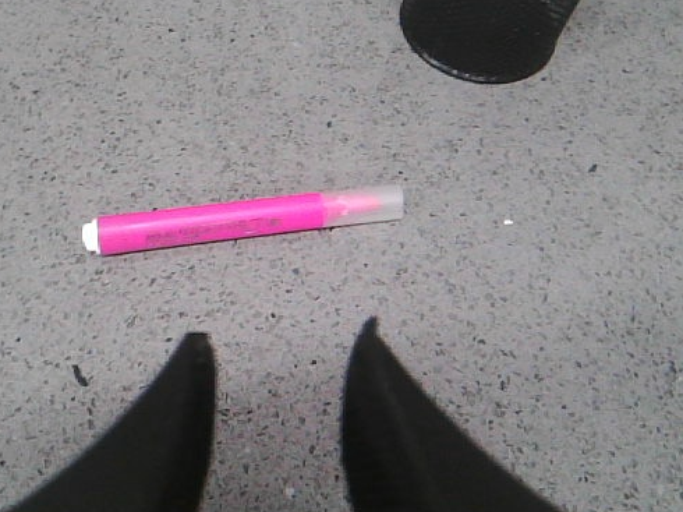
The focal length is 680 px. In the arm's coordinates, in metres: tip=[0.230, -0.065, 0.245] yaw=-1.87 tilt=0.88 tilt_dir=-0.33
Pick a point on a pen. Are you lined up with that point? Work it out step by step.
Pen: pixel (133, 232)
Where the gripper would land if lowered vertically: (249, 485)
Offset right in the picture ~ -0.051 m
Offset up in the picture ~ 0.090 m
Picture right, in the arm's axes = (cos(yaw), sin(yaw)) = (cos(-1.87), sin(-1.87)) = (-0.295, -0.956)
Picture up, in the arm's axes = (-sin(yaw), cos(yaw)) = (0.956, -0.295)
Move = offset right * picture right + offset up * picture up = -0.051 * (-0.295, -0.956) + 0.090 * (0.956, -0.295) = (0.101, 0.022) m
Target = tip + move = (0.230, -0.065) + (0.101, 0.022) = (0.331, -0.043) m
Distance to move = sqrt(0.101**2 + 0.022**2) = 0.103 m
Lined up (within 0.02 m)? 0.103 >= 0.02, so no
